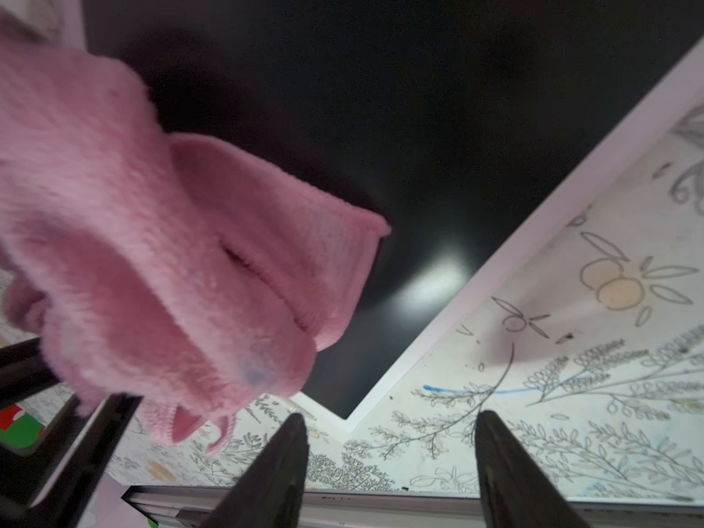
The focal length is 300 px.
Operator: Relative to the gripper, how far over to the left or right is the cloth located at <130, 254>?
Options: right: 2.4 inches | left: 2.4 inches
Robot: left: 2.4 inches
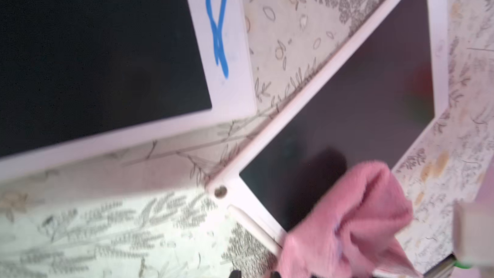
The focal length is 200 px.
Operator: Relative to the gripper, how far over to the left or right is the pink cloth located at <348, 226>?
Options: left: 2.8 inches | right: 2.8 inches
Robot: right: 2.8 inches
